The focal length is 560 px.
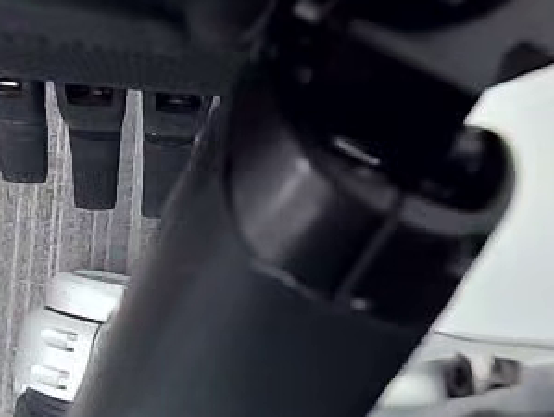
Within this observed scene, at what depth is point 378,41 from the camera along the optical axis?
0.180ft

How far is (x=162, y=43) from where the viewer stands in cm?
6.1

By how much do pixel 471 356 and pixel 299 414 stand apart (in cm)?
7.7

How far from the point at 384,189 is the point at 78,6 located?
34 mm

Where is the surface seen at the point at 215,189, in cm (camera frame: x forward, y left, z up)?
(5.4, 0.6, 0.2)

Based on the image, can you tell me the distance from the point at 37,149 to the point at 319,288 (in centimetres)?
10.7

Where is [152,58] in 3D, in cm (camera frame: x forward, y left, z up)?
(6.7, 1.5, 1.8)

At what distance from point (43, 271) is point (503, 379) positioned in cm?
52.3

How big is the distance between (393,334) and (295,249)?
0.014 metres

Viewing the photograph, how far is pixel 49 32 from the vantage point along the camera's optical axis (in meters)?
0.061

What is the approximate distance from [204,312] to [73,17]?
33 mm

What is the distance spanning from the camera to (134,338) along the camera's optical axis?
2.40 inches

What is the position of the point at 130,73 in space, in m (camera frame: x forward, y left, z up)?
(0.073, 0.020, 0.018)

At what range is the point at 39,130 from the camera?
0.128 m

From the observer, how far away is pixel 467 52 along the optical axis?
0.191ft

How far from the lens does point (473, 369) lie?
0.407ft

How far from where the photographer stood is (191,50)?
6.1cm

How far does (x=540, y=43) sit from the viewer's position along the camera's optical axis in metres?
0.062
